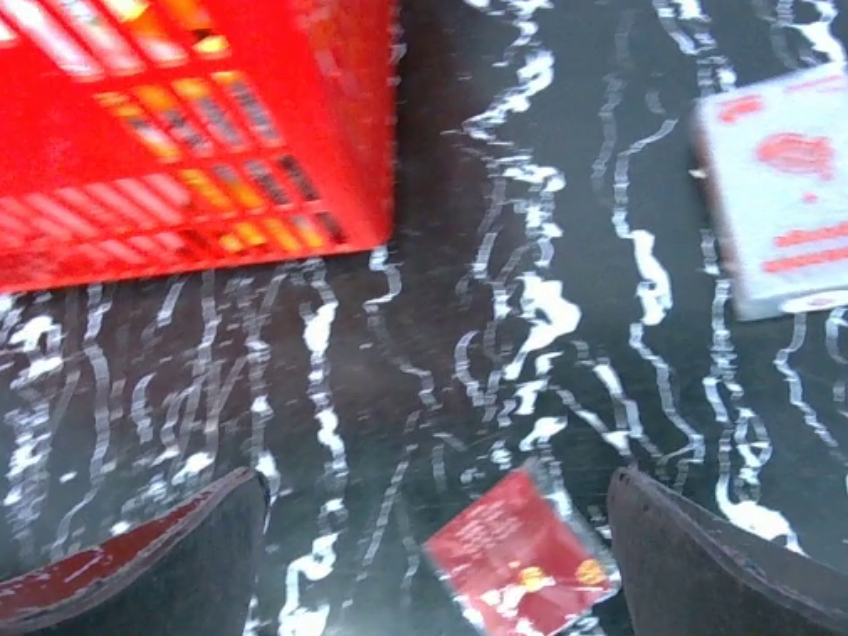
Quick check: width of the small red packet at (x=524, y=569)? Probably around 71 millimetres.
